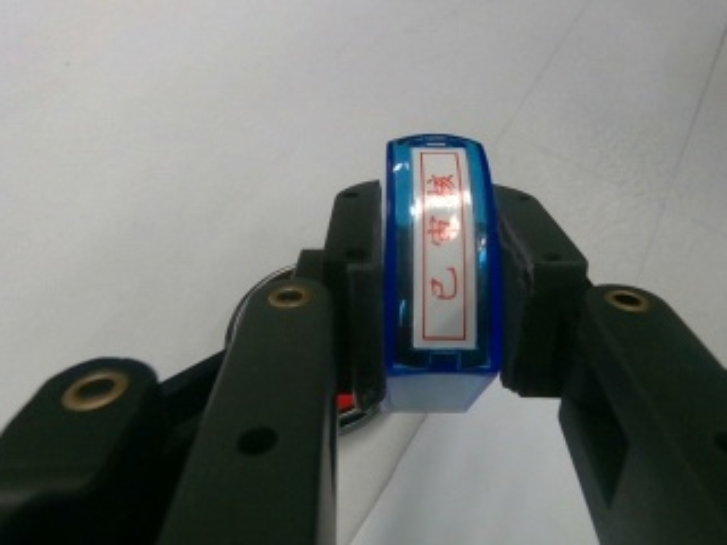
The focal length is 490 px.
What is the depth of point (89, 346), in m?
0.19
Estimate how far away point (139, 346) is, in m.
0.19
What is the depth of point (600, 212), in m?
0.25
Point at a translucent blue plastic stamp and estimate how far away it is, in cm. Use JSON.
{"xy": [441, 278], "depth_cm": 9.7}
